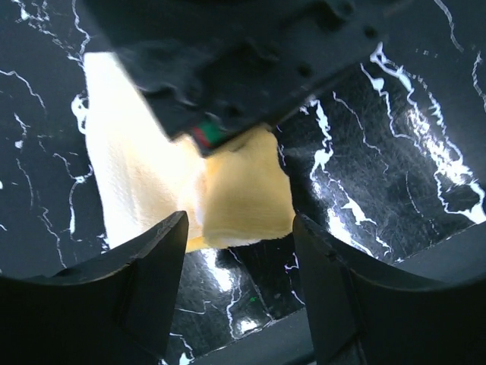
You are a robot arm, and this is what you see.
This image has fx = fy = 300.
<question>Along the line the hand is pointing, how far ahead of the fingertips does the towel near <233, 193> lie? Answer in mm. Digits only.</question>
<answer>12</answer>
